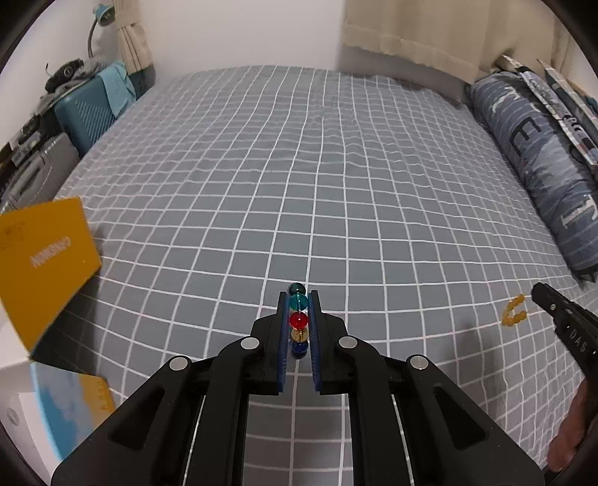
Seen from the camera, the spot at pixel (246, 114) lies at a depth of 555 millimetres.
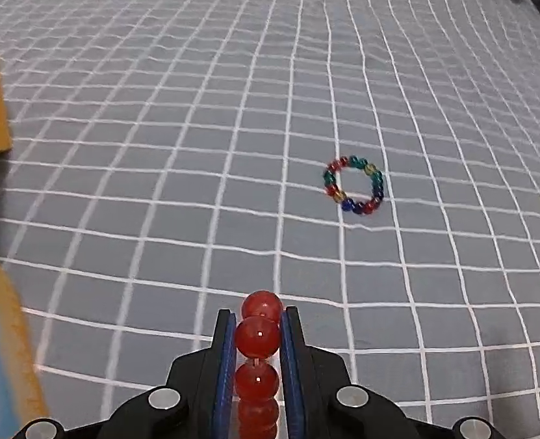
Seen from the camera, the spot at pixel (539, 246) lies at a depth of 329 millimetres.
